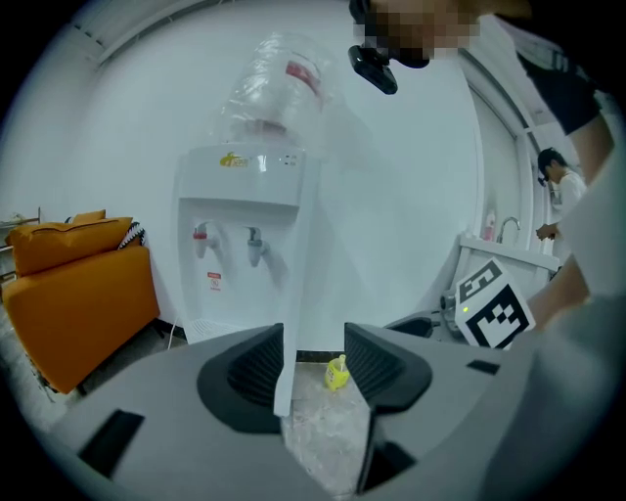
From the camera's viewpoint, the closer of the surface at (265, 312) and the surface at (339, 202) is the surface at (265, 312).
From the look of it, the surface at (426, 143) is 508 millimeters from the camera.
The z-distance from the camera to the surface at (254, 212) is 271 millimeters.
From the look of it, the surface at (291, 317) is 285 millimeters from the camera.
When the surface at (358, 260) and the surface at (294, 187) are compared by distance to the camera, the closer is the surface at (294, 187).
Measured in 3D, the distance from the surface at (426, 143) to the surface at (358, 260) is 665 millimeters.
